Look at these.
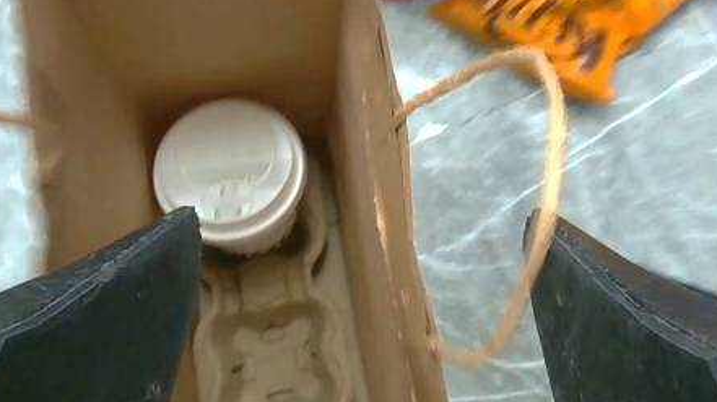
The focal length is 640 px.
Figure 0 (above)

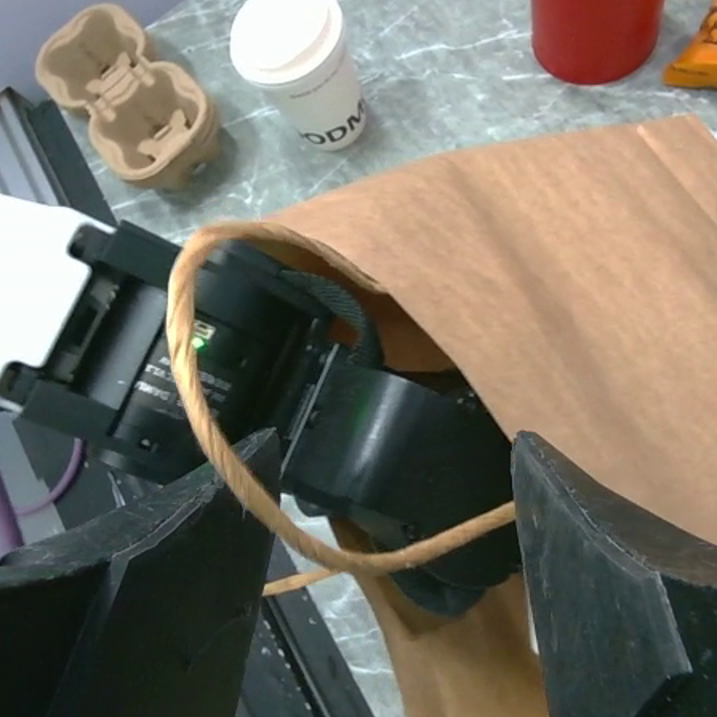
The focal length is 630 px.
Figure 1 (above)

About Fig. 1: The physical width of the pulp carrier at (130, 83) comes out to 9.7 cm.
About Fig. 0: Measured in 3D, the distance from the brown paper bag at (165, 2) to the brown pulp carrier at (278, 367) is 30.2 cm.
